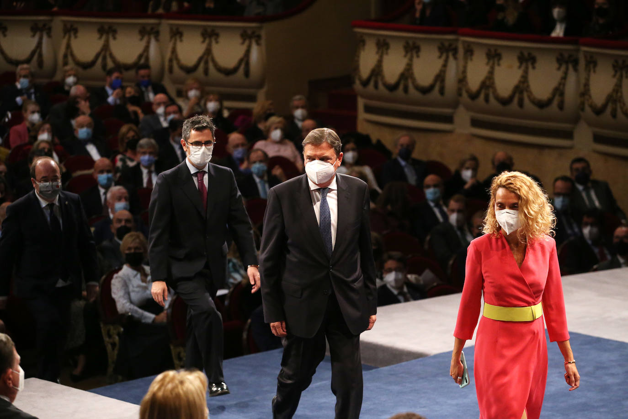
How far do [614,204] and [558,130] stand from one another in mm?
3078

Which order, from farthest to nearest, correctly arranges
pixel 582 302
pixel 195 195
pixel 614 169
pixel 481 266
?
pixel 614 169 > pixel 582 302 > pixel 195 195 > pixel 481 266

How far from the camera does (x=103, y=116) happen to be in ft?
66.2

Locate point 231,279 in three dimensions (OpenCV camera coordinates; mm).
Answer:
(-544, 459, 11885)

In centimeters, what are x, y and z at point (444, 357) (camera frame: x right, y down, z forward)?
(69, 78, 954)

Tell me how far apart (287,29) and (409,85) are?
344cm

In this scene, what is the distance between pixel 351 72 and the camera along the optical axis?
25.2 meters

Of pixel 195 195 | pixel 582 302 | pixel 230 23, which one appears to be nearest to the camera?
pixel 195 195

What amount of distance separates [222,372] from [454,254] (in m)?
5.57

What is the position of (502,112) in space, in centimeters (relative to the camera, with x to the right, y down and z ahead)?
(196, -101, 1883)

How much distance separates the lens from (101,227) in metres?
12.7

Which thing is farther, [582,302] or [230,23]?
[230,23]

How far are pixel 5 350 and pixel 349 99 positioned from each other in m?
18.6

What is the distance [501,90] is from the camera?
18610mm

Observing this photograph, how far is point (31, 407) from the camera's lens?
26.4 ft

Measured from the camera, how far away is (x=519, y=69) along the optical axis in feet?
59.8

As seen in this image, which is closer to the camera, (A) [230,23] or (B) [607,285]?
(B) [607,285]

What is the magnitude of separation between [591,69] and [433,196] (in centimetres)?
299

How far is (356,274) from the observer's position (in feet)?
21.7

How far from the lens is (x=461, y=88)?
19.5m

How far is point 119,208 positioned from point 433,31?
7177 millimetres

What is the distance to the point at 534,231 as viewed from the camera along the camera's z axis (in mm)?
5972

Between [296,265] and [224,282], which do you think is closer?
[296,265]
